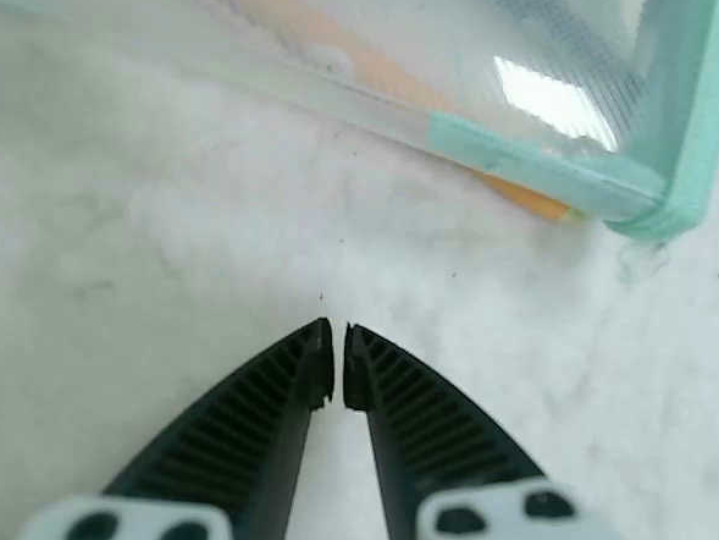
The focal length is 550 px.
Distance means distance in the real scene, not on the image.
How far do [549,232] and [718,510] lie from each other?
105mm

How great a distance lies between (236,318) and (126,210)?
1.62 inches

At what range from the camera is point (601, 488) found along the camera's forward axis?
6.64 inches

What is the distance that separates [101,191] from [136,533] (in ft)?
0.342

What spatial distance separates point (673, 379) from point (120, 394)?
0.542 ft

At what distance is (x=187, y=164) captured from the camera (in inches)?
6.04

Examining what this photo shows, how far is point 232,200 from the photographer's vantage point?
154mm

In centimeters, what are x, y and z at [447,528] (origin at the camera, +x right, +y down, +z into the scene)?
(1.2, 3.5, 7.5)

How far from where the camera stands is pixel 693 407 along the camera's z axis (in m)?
0.174

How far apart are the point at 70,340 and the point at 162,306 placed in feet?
0.080

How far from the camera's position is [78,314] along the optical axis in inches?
5.81

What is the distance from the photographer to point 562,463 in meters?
0.167

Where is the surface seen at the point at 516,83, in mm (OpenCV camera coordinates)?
(46, -55, 160)

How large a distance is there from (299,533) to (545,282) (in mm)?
102

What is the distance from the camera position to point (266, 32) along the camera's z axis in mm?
157

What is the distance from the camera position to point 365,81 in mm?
156

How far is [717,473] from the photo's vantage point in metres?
0.175

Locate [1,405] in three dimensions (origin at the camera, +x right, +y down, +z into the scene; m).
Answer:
(-0.091, 0.034, 0.144)
